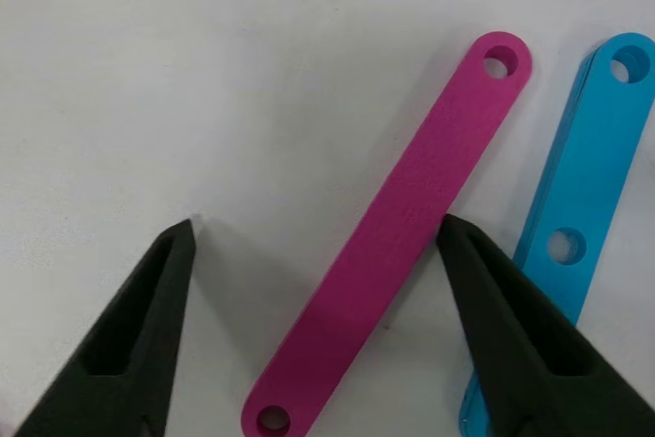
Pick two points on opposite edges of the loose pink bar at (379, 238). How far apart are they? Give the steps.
Actual size ≈ 1.8 cm
Edge pixels: (357, 224), (416, 262)
Size in pixels = √((416 − 357)² + (262 − 224)²) = 70 px
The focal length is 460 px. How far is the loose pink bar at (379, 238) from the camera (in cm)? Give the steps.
Depth = focal length × actual size / size in pixels = 460 × 1.8 / 70 = 11.8 cm
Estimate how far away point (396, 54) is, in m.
0.127
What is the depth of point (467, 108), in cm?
11.9
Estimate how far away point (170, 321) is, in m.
0.102
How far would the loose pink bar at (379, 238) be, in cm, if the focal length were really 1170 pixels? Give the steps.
Depth = focal length × actual size / size in pixels = 1170 × 1.8 / 70 = 30.1 cm
